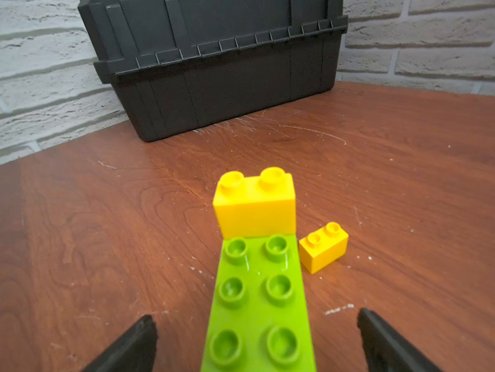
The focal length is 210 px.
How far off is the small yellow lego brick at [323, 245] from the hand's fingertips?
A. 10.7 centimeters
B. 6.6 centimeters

B

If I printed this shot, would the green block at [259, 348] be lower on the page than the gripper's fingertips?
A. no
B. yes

B

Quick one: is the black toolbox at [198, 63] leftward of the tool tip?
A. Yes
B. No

A

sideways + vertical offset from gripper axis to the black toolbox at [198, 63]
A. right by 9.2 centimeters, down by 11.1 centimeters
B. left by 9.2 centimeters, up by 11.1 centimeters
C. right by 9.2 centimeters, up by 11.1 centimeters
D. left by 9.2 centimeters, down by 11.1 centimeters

B

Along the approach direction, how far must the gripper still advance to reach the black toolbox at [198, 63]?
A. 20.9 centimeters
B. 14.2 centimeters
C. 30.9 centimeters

C

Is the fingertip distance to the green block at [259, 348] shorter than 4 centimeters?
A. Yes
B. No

A

